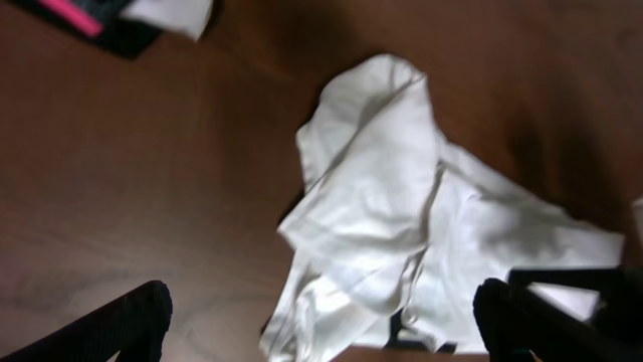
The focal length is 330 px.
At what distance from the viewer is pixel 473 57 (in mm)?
378

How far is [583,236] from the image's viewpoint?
38.3 cm

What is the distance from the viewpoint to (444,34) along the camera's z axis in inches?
14.40

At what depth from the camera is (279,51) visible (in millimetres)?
302

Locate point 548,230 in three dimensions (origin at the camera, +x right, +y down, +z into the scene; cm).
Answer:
(26.0, 5.7, 37.6)

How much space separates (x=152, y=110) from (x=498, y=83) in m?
0.376

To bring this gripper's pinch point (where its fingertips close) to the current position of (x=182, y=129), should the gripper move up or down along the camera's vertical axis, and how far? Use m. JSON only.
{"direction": "up", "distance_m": 0.078}

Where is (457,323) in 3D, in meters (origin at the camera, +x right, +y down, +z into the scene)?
(0.141, 0.150, 0.344)

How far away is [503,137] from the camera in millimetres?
389

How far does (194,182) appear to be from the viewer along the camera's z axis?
0.273 m

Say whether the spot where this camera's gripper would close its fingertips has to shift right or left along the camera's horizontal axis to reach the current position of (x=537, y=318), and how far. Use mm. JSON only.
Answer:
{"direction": "right", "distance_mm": 47}

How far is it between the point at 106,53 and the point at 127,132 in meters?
0.063

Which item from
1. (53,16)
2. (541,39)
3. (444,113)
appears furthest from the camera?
(541,39)

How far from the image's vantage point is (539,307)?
0.073 m

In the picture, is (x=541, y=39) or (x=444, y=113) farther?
(x=541, y=39)

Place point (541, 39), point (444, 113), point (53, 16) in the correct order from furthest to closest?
point (541, 39)
point (444, 113)
point (53, 16)

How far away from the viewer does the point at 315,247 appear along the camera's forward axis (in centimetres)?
29.0

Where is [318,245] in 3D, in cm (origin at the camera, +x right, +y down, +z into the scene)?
(-0.5, 5.7, 29.0)

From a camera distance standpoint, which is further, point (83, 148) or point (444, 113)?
point (444, 113)

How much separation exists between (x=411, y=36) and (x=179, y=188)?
0.280m

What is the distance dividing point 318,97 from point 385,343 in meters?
0.249

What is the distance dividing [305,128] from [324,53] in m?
0.078

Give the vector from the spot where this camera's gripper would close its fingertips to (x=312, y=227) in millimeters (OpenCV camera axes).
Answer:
(-9, 7, 196)

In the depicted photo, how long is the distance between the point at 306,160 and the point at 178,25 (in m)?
0.148

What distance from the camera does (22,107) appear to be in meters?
0.236

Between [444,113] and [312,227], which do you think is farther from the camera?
[444,113]

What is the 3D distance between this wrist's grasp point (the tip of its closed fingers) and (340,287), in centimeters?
20.2
